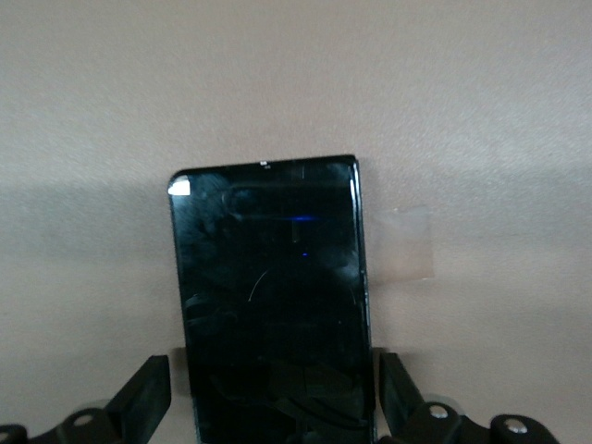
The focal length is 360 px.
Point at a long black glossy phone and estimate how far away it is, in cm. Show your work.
Pixel: (268, 277)
Opposite edges: (182, 312), (367, 298)
Size in the image = sqrt((367 - 182)^2 + (312 - 298)^2) = 186 px
True size: about 7.1 cm
Depth = focal length * true size / size in the image = 360 * 7.1 / 186 = 13.7 cm
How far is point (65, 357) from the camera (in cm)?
15.3
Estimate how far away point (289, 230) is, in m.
0.133
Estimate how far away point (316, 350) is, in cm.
13.7
